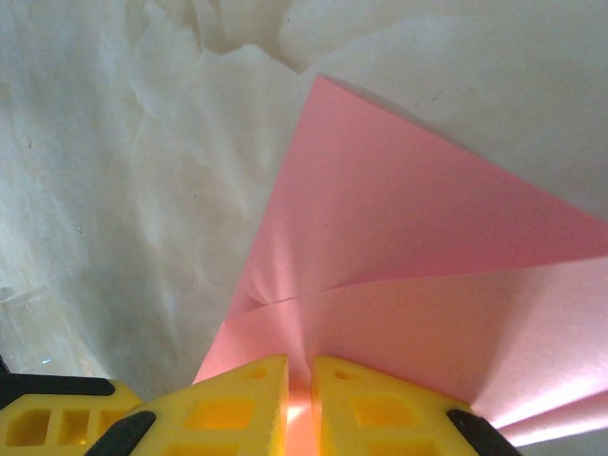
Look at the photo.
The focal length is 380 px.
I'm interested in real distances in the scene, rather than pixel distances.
Operator: Please determine how far apart pixel (560, 416) and pixel (529, 374) are.
Robot: About 0.8 centimeters.
Operator: Give me the depth of pixel (184, 76).
Robot: About 10.6 centimeters.
Operator: How far from pixel (435, 29) is pixel (184, 76)?
Robot: About 7.1 centimeters.
